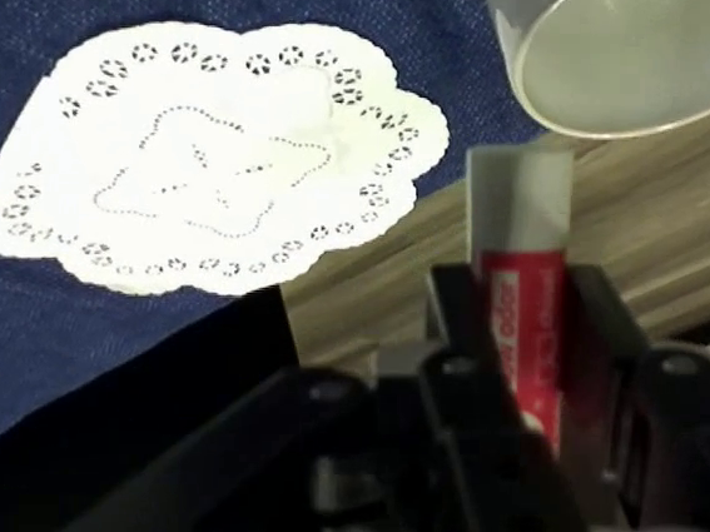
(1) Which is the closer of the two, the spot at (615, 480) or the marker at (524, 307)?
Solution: The spot at (615, 480), it seems.
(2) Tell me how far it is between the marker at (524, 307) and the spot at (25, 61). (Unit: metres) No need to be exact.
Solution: approx 0.32 metres
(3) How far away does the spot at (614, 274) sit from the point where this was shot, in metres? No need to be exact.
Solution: 2.61 metres.
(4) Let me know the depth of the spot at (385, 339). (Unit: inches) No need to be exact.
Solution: The camera is 108 inches from the spot at (385, 339).
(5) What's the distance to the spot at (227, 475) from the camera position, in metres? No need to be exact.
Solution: The depth is 0.10 metres.
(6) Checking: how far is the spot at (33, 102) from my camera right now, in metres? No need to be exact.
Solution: It's roughly 0.43 metres from the lens.
